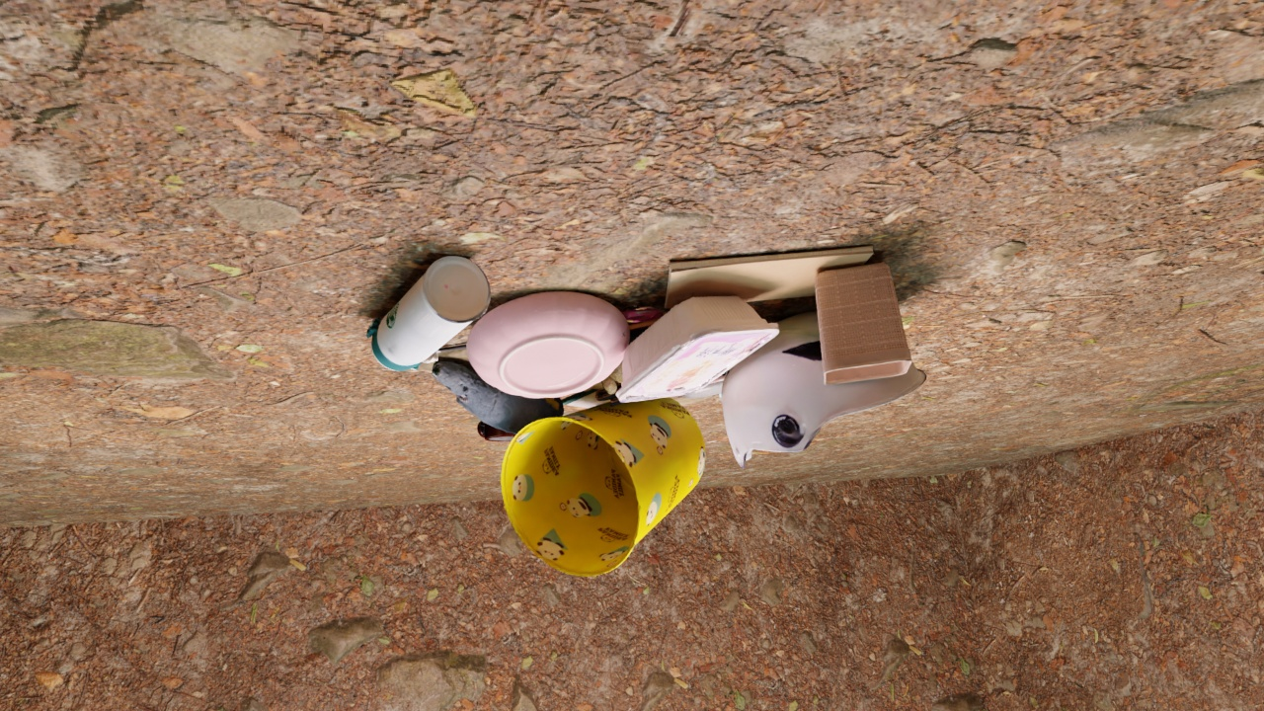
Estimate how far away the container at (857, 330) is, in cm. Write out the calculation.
Edges: (853, 266), (869, 380)
Real size ≈ 12.4 cm
Apparent size = sqrt((869 - 853)^2 + (380 - 266)^2) = 115 px
Focal length ≈ 910 px
Distance = focal length * real size / apparent size = 910 * 12.4 / 115 = 98.1 cm
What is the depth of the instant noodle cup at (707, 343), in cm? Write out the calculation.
Edges: (618, 399), (748, 303)
Real size ≈ 18.6 cm
Apparent size = sqrt((748 - 618)^2 + (399 - 303)^2) = 162 px
Distance = focal length * real size / apparent size = 910 * 18.6 / 162 = 104.5 cm
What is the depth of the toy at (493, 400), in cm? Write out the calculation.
Edges: (435, 362), (560, 416)
Real size ≈ 20.4 cm
Apparent size = sqrt((560 - 435)^2 + (416 - 362)^2) = 136 px
Distance = focal length * real size / apparent size = 910 * 20.4 / 136 = 136.5 cm
